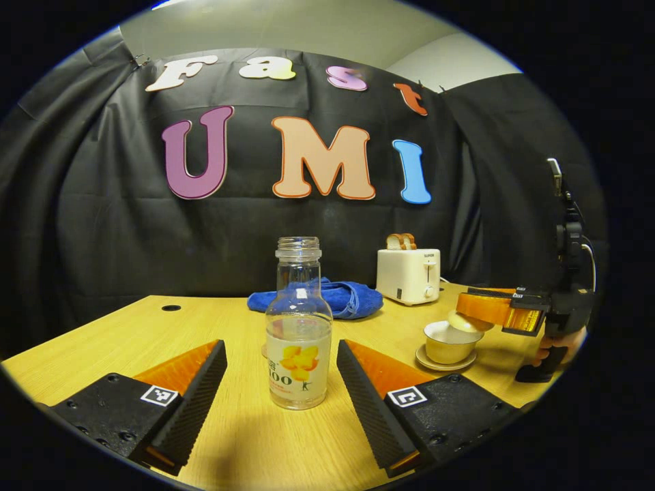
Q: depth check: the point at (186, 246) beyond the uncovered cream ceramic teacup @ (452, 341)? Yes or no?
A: Yes.
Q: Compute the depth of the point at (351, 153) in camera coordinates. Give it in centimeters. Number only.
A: 67.4
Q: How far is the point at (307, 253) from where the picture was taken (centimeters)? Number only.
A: 17.2
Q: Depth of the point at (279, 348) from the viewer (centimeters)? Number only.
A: 15.3
